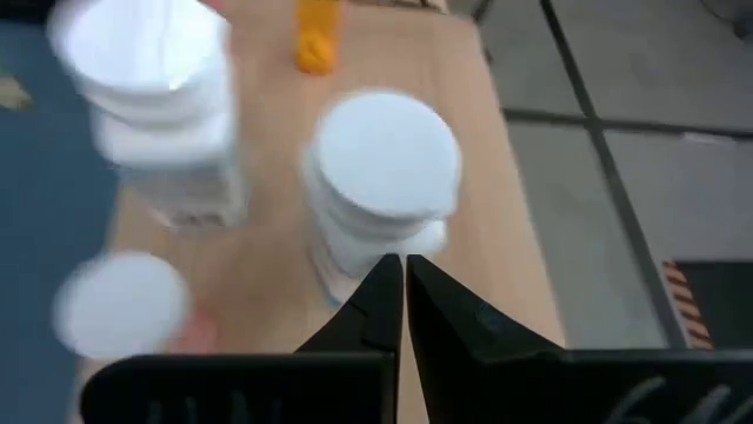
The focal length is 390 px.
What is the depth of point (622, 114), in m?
1.74
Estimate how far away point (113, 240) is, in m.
0.16
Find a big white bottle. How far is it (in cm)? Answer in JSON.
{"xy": [139, 47], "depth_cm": 9.8}
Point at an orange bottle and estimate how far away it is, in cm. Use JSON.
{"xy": [318, 19], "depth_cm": 18.9}
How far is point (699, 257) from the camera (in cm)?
144.5
